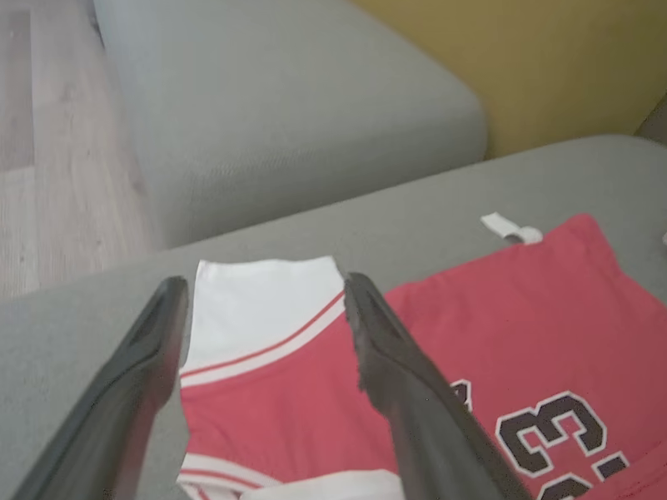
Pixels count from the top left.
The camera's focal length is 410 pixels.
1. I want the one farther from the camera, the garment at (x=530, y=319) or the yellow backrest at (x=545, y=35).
The yellow backrest is further.
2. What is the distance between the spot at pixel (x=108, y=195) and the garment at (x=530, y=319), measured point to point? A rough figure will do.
93 centimetres or so.
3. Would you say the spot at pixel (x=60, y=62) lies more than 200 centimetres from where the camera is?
no
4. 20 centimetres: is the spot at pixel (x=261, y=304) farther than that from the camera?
yes
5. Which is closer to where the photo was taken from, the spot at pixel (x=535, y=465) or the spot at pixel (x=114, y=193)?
The spot at pixel (x=535, y=465).
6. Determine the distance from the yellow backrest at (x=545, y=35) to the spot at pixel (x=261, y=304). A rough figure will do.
Roughly 63 centimetres in a straight line.
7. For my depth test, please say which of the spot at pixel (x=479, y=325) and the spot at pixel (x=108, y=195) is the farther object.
That's the spot at pixel (x=108, y=195).
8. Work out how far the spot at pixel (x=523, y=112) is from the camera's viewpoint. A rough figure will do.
That's 75 centimetres.
